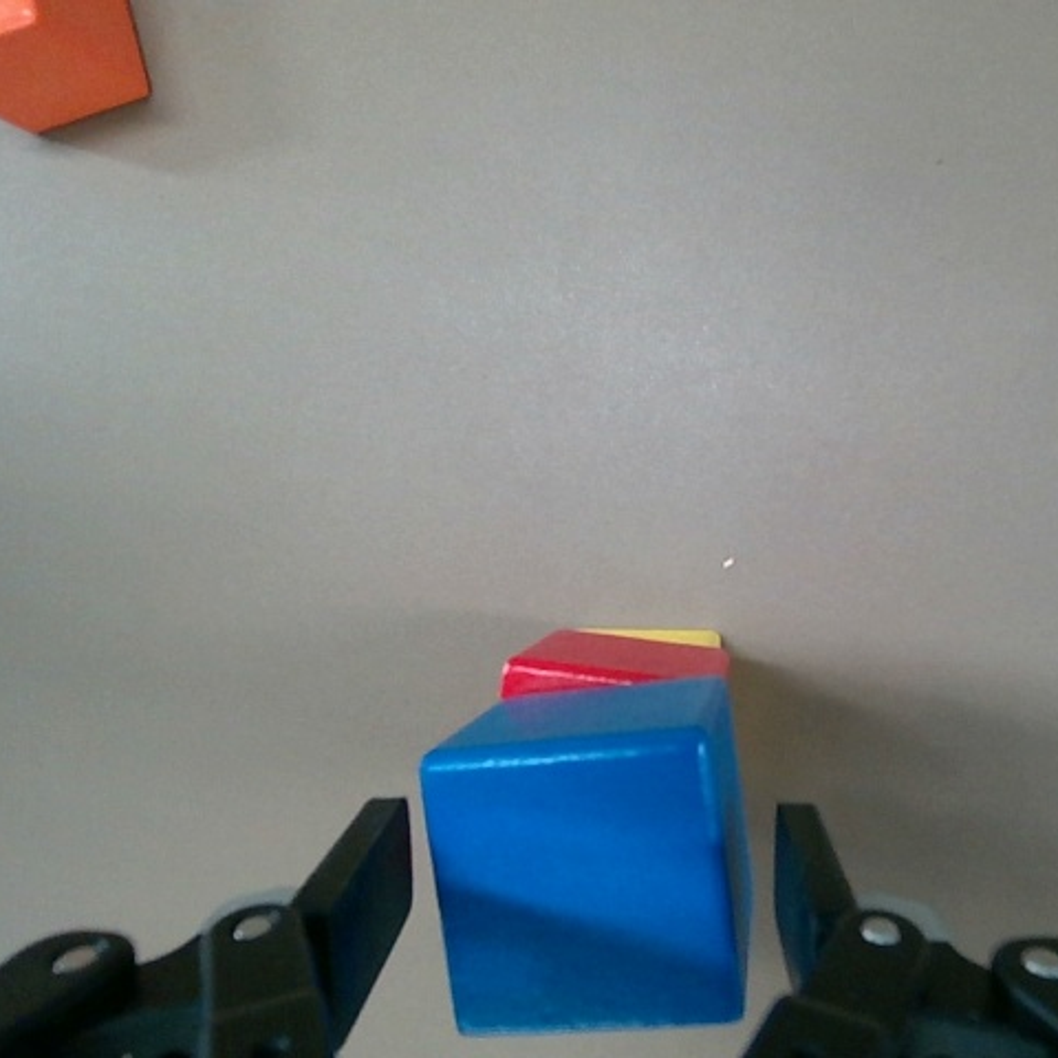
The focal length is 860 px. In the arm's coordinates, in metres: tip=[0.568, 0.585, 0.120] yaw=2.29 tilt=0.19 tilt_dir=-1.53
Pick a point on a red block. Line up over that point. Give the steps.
Red block: at (569, 660)
Going straight down, the gripper lands at: (599, 842)
Gap right in the picture ≈ -0.017 m
Gap up in the picture ≈ 0.029 m
Picture right, in the arm's axes = (cos(yaw), sin(yaw)) = (cos(2.29), sin(2.29)) = (-0.659, 0.752)
Picture up, in the arm's axes = (-sin(yaw), cos(yaw)) = (-0.752, -0.659)
Move = gap right × picture right + gap up × picture up = -0.017 × (-0.659, 0.752) + 0.029 × (-0.752, -0.659) = (-0.011, -0.032) m
New position = tip + move = (0.568, 0.585) + (-0.011, -0.032) = (0.557, 0.553) m
Distance to move = √((-0.011)² + (-0.032)²) = 0.034 m
Lined up before the move (within 0.02 m)? 0.034 ≥ 0.02, so no
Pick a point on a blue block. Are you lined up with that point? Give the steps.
Blue block: at (585, 810)
Going straight down, the gripper lands at: (599, 842)
Gap right in the picture ≈ 0.003 m
Gap up in the picture ≈ 0.014 m
Picture right, in the arm's axes = (cos(yaw), sin(yaw)) = (cos(2.29), sin(2.29)) = (-0.659, 0.752)
Picture up, in the arm's axes = (-sin(yaw), cos(yaw)) = (-0.752, -0.659)
Move = gap right × picture right + gap up × picture up = 0.003 × (-0.659, 0.752) + 0.014 × (-0.752, -0.659) = (-0.013, -0.007) m
New position = tip + move = (0.568, 0.585) + (-0.013, -0.007) = (0.555, 0.578) m
Distance to move = √((-0.013)² + (-0.007)²) = 0.015 m
Lined up (within 0.02 m)? 0.015 < 0.02, so yes
